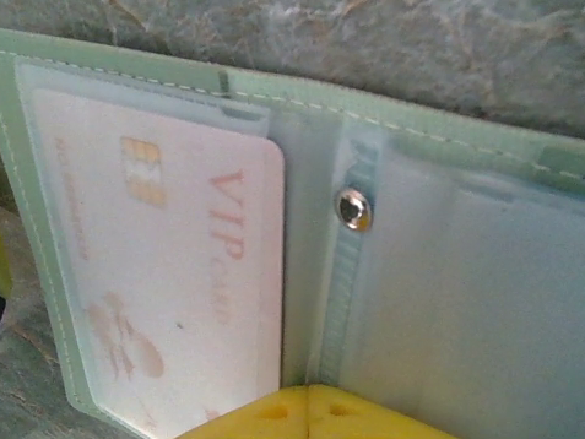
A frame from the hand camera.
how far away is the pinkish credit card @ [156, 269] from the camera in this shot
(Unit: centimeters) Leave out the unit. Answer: 10.2
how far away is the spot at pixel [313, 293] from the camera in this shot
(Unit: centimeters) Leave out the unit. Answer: 8.3
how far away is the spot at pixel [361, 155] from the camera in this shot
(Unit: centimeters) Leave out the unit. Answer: 6.7
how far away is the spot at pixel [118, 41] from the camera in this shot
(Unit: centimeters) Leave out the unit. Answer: 8.6
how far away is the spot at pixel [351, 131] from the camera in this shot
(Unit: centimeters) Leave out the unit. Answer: 6.7
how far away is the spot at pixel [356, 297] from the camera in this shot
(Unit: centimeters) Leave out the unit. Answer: 7.8
